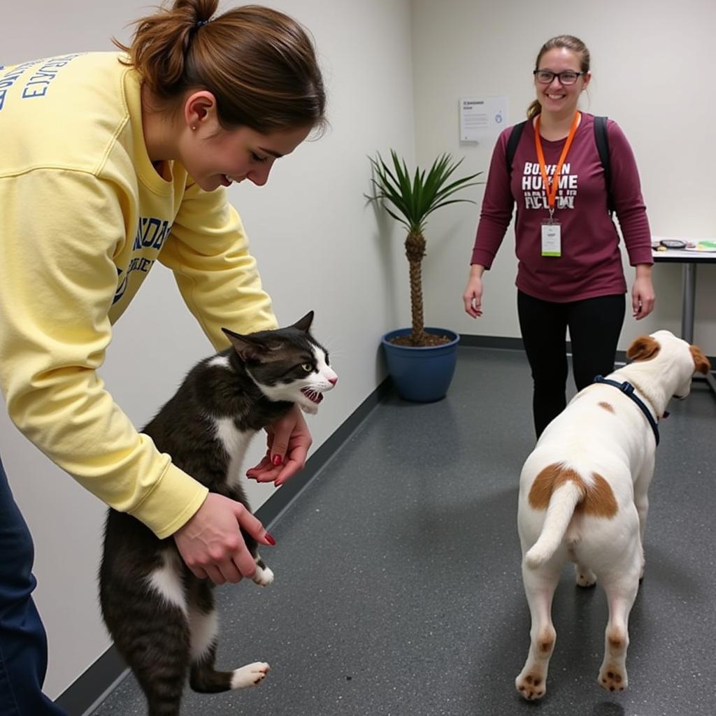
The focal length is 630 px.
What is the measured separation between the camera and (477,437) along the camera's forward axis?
3.12m

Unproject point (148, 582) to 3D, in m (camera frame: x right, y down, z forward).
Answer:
(-0.34, 0.37, 1.04)

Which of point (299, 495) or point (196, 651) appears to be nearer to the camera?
point (196, 651)

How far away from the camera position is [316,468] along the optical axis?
9.31 feet

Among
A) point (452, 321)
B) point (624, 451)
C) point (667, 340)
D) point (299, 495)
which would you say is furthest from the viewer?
point (452, 321)

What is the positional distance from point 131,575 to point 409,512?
160cm

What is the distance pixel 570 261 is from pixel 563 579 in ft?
3.61

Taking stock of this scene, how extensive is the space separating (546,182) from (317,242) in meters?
1.00

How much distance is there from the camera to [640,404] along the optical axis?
1.83 meters

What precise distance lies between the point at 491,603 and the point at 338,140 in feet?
6.90

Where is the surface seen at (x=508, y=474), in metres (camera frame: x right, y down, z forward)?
(0.66, 0.51, 2.75)

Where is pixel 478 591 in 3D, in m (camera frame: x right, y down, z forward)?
(0.39, 0.75, 2.02)

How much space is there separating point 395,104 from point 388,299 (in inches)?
45.4

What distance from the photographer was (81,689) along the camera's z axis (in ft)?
5.37

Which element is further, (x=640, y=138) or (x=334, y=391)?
(x=640, y=138)

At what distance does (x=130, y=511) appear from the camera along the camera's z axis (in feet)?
2.57

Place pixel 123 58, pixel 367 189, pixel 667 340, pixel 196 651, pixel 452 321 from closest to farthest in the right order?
pixel 123 58, pixel 196 651, pixel 667 340, pixel 367 189, pixel 452 321

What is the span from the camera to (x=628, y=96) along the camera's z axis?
361cm

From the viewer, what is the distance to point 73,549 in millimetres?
1605

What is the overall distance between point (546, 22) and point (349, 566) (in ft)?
10.7

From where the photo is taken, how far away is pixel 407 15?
3.88 meters

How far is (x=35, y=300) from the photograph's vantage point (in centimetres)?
70
